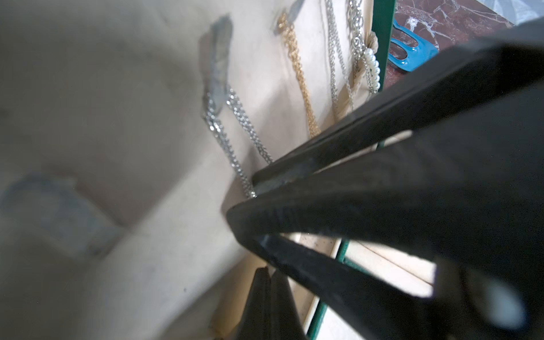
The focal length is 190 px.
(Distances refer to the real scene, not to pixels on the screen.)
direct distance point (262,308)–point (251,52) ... 8.2cm.
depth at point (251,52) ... 6.2cm.
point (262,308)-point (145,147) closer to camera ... Point (145,147).
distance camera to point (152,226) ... 5.1cm.
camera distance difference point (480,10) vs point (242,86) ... 31.2cm.
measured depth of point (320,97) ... 11.7cm.
